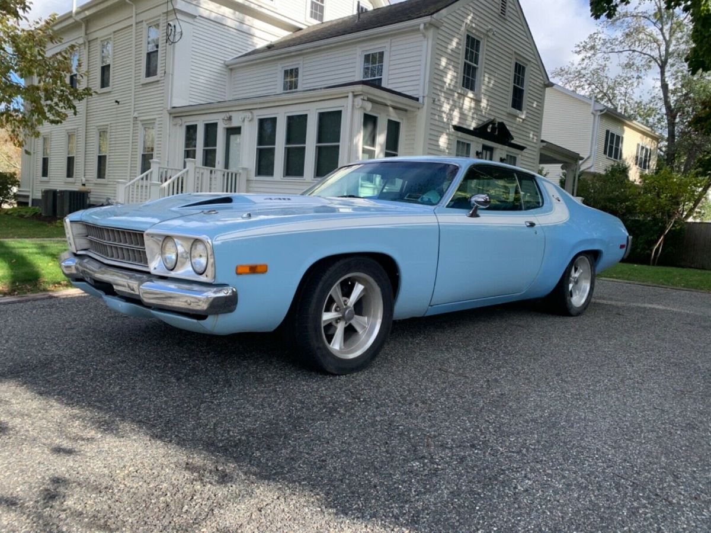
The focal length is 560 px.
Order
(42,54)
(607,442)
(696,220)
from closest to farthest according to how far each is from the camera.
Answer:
1. (607,442)
2. (42,54)
3. (696,220)

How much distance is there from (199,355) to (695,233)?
16.9 m

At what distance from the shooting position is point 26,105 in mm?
15141

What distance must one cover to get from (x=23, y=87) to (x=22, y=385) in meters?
12.4

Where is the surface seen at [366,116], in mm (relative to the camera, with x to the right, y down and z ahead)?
(249, -3414, 12812)

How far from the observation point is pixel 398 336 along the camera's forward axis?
15.6ft

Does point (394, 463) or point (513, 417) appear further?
point (513, 417)

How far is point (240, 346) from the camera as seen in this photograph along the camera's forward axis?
4.19 metres

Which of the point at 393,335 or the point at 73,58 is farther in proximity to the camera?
the point at 73,58

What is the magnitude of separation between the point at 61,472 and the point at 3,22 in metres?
13.2

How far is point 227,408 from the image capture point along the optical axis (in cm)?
305

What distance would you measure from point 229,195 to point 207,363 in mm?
1217

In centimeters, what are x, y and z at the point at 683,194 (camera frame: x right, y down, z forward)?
(914, -201, 1572)

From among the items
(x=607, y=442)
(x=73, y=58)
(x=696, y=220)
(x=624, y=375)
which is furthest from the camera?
(x=696, y=220)

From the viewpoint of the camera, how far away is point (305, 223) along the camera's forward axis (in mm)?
3324

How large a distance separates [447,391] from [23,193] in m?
25.7

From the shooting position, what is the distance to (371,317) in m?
3.79

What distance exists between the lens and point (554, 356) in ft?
14.3

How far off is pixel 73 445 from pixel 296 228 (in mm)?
1565

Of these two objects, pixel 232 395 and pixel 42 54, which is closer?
pixel 232 395

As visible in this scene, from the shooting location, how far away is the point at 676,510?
7.41 ft

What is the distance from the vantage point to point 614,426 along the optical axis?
3.06 metres

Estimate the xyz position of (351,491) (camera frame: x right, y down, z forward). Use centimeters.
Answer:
(-2, 92, 229)
